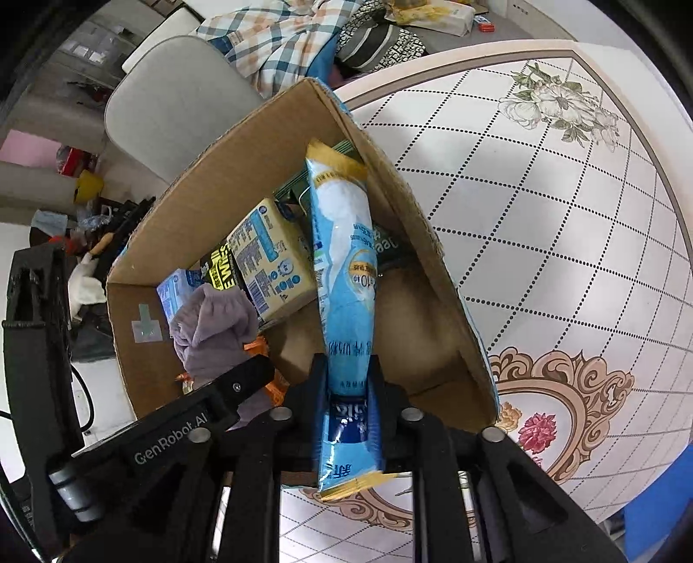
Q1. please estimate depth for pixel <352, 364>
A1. 9.8 centimetres

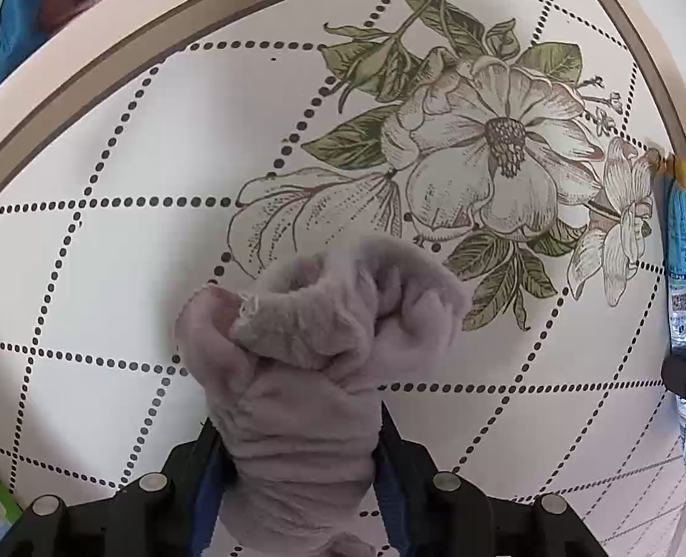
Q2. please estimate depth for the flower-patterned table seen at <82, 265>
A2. 10.0 centimetres

